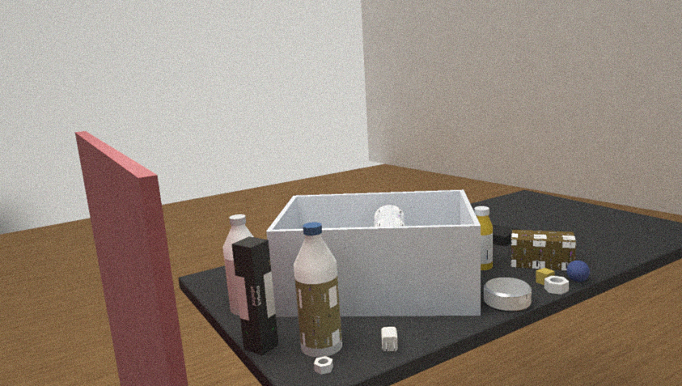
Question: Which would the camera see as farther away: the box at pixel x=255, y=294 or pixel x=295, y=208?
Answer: My answer is pixel x=295, y=208.

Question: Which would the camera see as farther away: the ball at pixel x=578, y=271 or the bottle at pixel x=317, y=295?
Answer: My answer is the ball.

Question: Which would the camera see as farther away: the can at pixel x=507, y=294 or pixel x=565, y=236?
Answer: My answer is pixel x=565, y=236.

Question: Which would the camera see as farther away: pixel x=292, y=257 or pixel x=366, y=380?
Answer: My answer is pixel x=292, y=257.

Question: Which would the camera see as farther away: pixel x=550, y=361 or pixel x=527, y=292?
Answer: My answer is pixel x=550, y=361.

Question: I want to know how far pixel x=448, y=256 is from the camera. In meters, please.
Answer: The camera is 0.956 m from pixel x=448, y=256.

